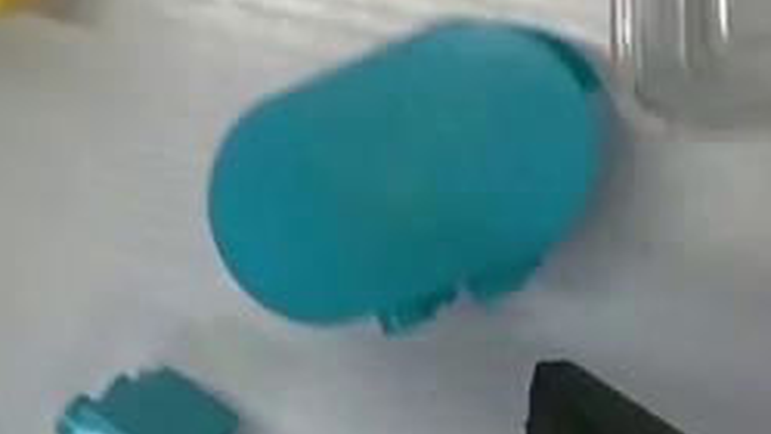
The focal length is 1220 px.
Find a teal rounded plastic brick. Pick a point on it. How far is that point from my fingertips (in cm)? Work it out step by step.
Where the fingertips would meet: pixel (218, 389), depth ≈ 14.9 cm
Teal rounded plastic brick: pixel (419, 172), depth ≈ 18.3 cm
Forward = object depth - fingertip depth = 18.3 - 14.9 = 3.4 cm
Right of the fingertips ≈ 2.9 cm
Down from the fingertips ≈ -2.8 cm
Distance = √(forward² + right² + down²) = √(3.4² + 2.9² + (-2.8)²) = 5.3 cm
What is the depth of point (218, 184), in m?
0.197
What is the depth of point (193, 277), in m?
0.236
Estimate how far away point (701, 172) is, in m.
0.199
